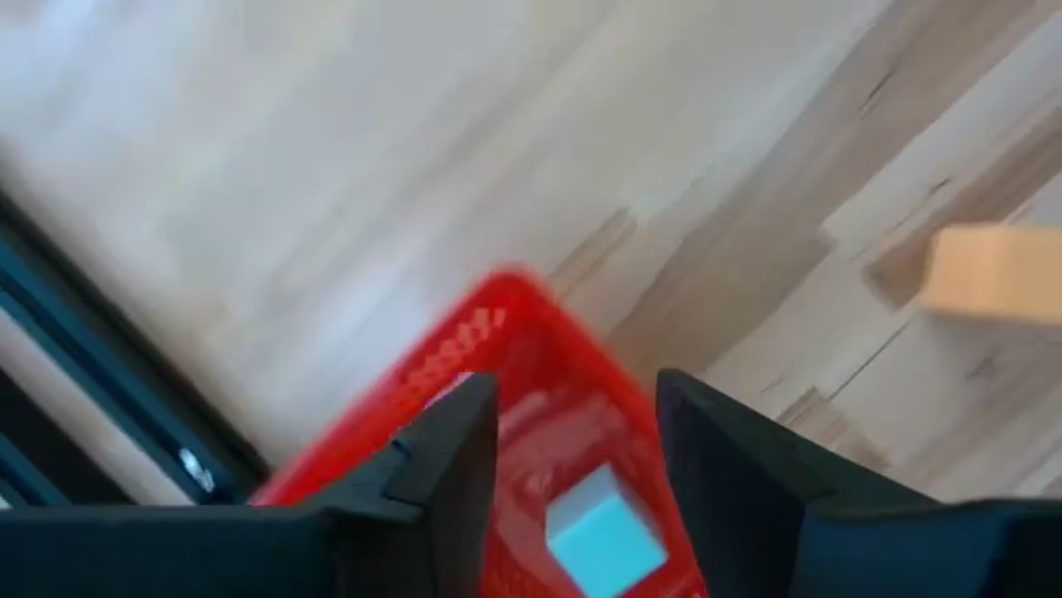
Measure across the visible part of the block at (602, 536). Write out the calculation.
Real span ≈ 3.4 cm
Edges: (562, 565), (643, 507)
Apparent span = √((643 − 562)² + (565 − 507)²) = 100 px
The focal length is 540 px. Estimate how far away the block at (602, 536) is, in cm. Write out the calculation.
Distance from the camera = focal length × real span / apparent span = 540 × 3.4 / 100 = 18.4 cm
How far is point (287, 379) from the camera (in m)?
0.218
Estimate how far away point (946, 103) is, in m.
0.195
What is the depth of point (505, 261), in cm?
20.9
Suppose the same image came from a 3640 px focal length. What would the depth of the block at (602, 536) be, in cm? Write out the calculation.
Distance from the camera = focal length × real span / apparent span = 3640 × 3.4 / 100 = 123.8 cm
